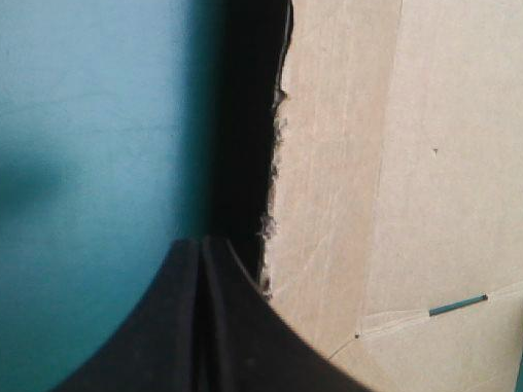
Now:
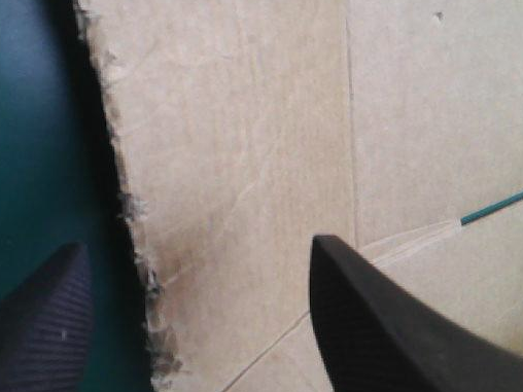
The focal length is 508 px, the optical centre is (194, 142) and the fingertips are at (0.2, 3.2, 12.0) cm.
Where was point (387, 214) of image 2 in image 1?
[384, 293]
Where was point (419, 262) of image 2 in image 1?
[399, 339]
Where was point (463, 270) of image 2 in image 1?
[427, 354]
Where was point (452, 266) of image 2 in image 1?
[420, 349]
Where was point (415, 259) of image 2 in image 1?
[397, 336]
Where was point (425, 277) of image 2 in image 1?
[402, 353]
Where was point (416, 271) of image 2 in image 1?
[397, 346]
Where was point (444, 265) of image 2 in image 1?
[414, 346]
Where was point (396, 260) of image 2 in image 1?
[385, 334]
